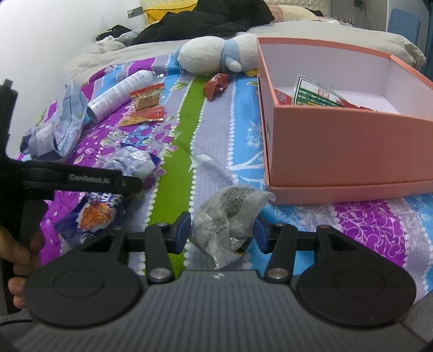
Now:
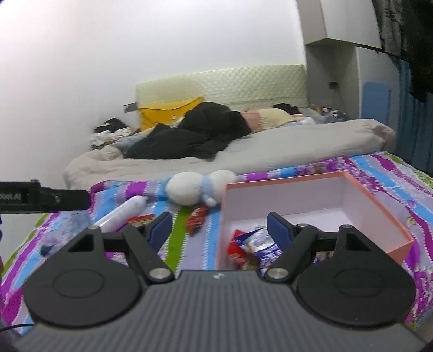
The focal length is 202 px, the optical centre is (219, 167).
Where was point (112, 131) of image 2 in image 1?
[116, 36]
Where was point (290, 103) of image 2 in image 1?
[312, 9]
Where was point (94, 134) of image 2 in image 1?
[96, 42]
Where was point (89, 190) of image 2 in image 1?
[88, 81]
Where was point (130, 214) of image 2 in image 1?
[134, 87]
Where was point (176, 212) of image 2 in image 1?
[190, 81]
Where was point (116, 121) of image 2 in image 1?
[120, 27]
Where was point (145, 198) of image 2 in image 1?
[152, 72]
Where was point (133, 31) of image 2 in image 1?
out of view
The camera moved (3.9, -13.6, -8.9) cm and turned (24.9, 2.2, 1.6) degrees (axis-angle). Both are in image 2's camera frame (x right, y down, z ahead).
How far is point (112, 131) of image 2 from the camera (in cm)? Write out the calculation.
In image 1: (116, 36)
Lens distortion: too large to triangulate
Depth by eye ≈ 184.8 cm
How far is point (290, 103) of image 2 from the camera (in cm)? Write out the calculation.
In image 1: (312, 9)
Lens distortion: too large to triangulate
Depth by eye ≈ 194.0 cm
